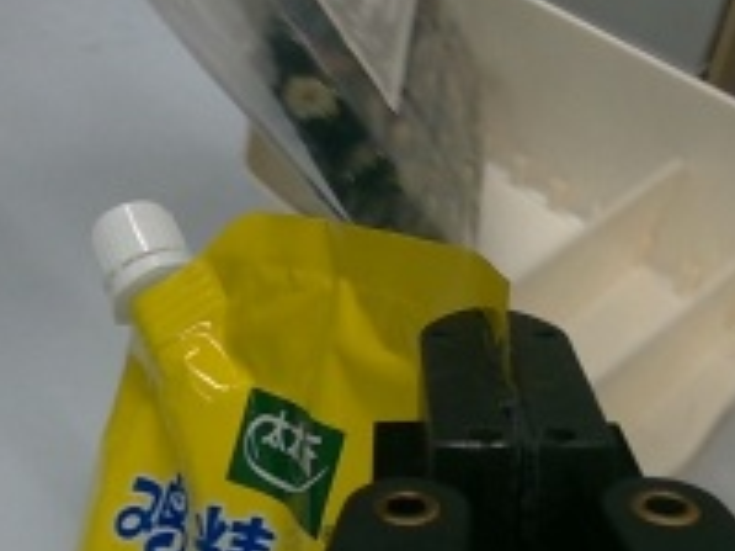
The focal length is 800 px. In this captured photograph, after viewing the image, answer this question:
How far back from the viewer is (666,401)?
312 millimetres

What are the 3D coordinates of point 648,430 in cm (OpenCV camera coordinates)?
(11.0, 6.1, 30.4)

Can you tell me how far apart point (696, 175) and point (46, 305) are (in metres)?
0.28

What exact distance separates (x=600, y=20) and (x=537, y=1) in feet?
4.38

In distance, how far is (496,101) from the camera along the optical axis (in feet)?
1.30

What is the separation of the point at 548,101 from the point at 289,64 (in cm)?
17.2

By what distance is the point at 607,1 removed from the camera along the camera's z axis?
1549 mm

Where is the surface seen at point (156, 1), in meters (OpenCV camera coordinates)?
(-0.052, -0.068, 0.207)

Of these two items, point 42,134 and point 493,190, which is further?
point 42,134

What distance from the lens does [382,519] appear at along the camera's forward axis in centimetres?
6.9

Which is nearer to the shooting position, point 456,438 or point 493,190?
point 456,438

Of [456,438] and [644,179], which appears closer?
[456,438]

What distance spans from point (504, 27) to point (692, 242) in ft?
0.43

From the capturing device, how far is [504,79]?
0.39m

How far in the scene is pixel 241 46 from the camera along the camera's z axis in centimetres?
22.7

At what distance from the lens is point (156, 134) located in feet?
1.44

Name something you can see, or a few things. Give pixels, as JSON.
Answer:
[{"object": "white cap", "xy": [138, 245]}]

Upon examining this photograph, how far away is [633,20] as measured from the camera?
1.52 metres
